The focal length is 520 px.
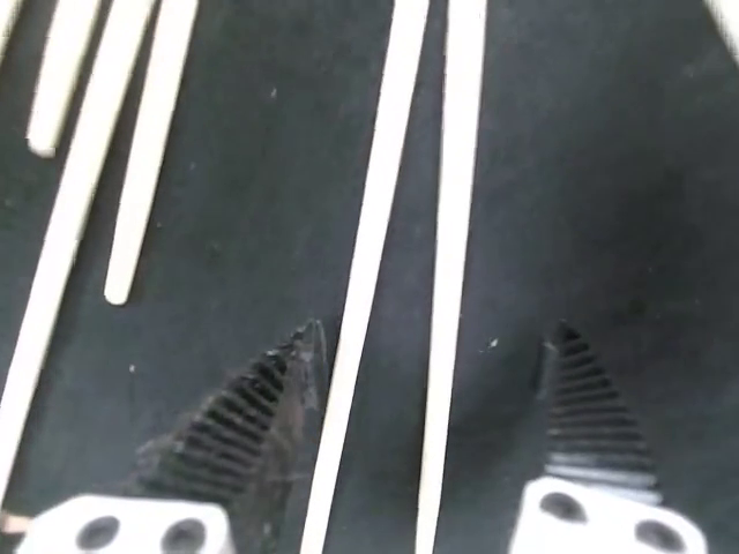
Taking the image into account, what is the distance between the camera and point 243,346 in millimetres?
129

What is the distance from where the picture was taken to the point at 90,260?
12.0 centimetres

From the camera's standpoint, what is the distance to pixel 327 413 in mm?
136

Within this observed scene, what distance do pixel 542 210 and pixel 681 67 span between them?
1.62 inches

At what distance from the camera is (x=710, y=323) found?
0.133m

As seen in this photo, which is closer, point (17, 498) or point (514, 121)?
point (514, 121)

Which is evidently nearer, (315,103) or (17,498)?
(315,103)

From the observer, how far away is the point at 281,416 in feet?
0.330

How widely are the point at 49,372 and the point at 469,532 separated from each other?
0.120 m

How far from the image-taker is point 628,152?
11.8 centimetres

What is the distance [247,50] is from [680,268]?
0.366ft

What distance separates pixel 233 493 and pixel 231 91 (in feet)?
0.254

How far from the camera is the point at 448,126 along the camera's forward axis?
114 millimetres

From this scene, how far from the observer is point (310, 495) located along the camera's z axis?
0.472 ft

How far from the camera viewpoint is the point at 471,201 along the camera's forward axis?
0.393 ft

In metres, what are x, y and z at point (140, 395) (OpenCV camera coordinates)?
(-0.056, 0.031, 0.132)

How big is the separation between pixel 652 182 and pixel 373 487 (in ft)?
0.343

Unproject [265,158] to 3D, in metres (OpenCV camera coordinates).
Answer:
(-0.021, -0.024, 0.114)

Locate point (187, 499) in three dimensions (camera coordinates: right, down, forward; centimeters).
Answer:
(-2.7, 3.5, 8.1)

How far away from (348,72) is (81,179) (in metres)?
0.062
